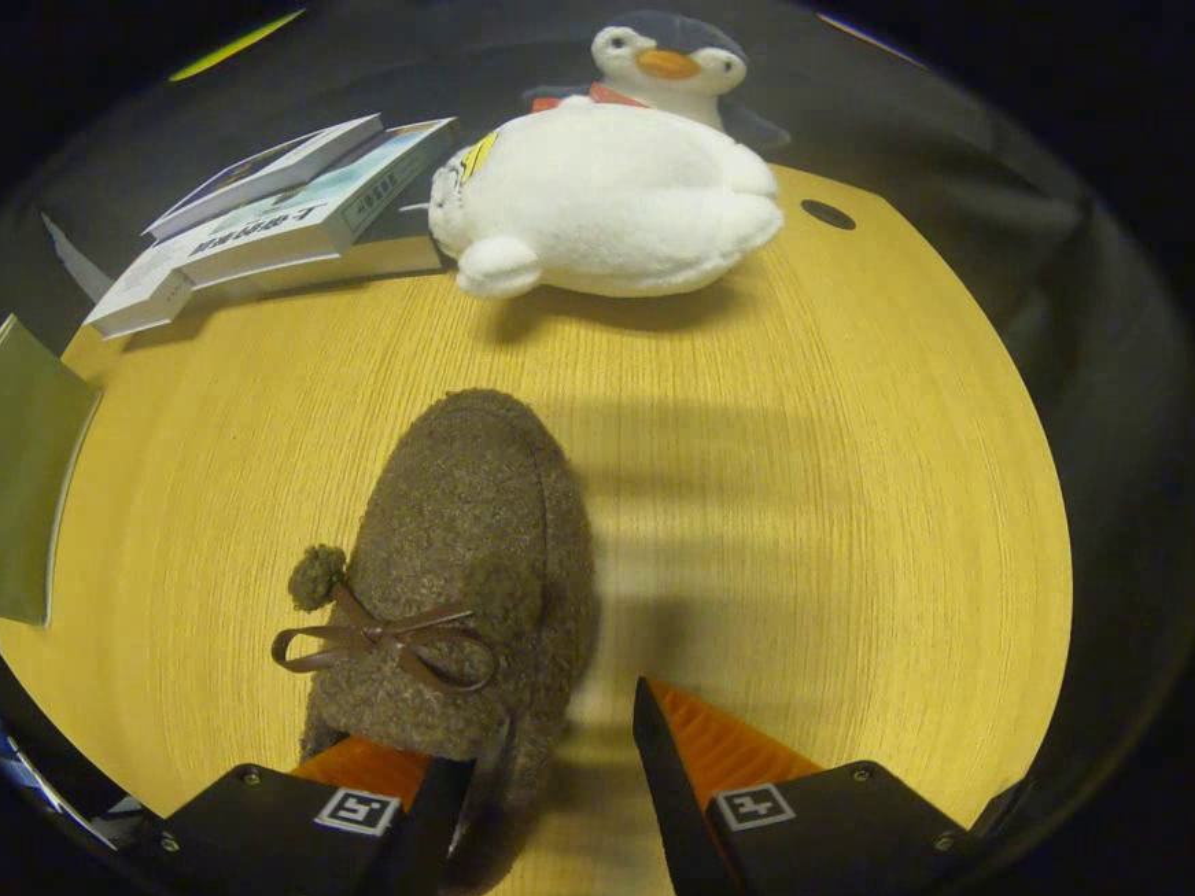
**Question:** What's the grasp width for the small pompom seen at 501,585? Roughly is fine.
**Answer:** ~2cm

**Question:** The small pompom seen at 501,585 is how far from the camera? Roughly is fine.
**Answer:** ~12cm

